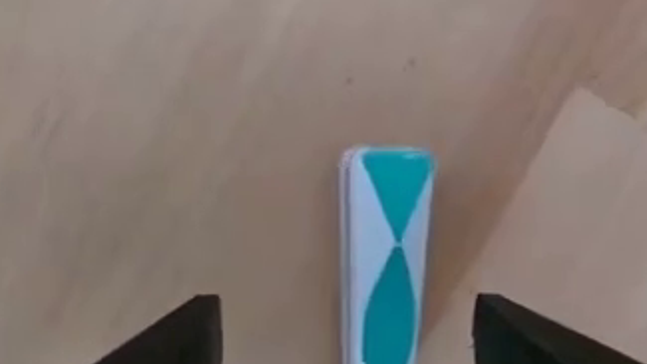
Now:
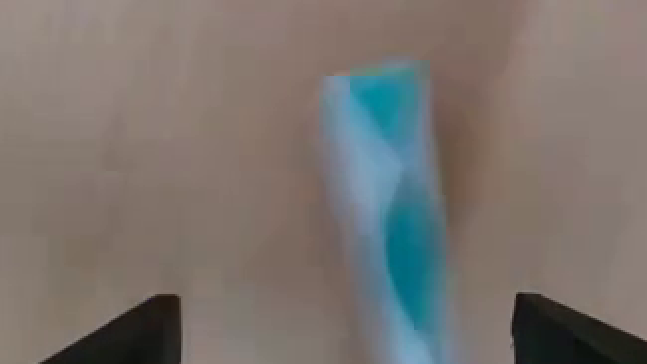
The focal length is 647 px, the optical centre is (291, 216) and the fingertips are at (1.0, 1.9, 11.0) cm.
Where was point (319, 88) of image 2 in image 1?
[339, 155]
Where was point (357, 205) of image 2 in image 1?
[350, 267]
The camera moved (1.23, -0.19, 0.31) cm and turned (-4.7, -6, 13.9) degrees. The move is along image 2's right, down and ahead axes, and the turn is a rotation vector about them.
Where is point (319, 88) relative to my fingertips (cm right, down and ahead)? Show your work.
Match in image 1: (339, 155)
Lens distortion: small
With the camera's turn undone = (339, 155) rotated by (4.7, 6, -13.9) degrees = (385, 82)
Disparity in x = 385 − 319 = 66 px
Pixels from centre = 385 − 291 = 94 px
Depth = (focal length × move right − pixels from centre × move ahead) / disparity = (647 × 1.23 − 94 × 0.31) / 66 = (795.81 − 29.14) / 66 = 766.67 / 66 = 11.6 cm
Right of the camera = (x − centre x) × depth / focal length = (319 − 291) × 11.6 / 647 = 0.5 cm
Down from the camera = (y − centre y) × depth / focal length = (88 − 216) × 11.6 / 647 = -2.3 cm
From the fingertips = (right, down, depth) − fingertips = (0.5, -2.3, 11.6) − (1.0, 1.9, 11.0) = (-0.5, -4.2, 0.6) cm
If I closed now, would that point be between the fingertips? no
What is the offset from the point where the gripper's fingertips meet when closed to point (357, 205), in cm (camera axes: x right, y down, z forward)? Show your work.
Match in image 1: (350, 267)
Lens distortion: small
With the camera's turn undone = (350, 267) rotated by (4.7, 6, -13.9) degrees = (423, 191)
Disparity in x = 423 − 357 = 66 px
Pixels from centre = 423 − 291 = 132 px
Depth = (focal length × move right − pixels from centre × move ahead) / disparity = (647 × 1.23 − 132 × 0.31) / 66 = (795.81 − 40.92) / 66 = 754.89 / 66 = 11.4 cm
Right of the camera = (x − centre x) × depth / focal length = (357 − 291) × 11.4 / 647 = 1.2 cm
Down from the camera = (y − centre y) × depth / focal length = (205 − 216) × 11.4 / 647 = -0.2 cm
From the fingertips = (right, down, depth) − fingertips = (1.2, -0.2, 11.4) − (1.0, 1.9, 11.0) = (0.2, -2.1, 0.4) cm
If I closed now, would that point be between the fingertips? no
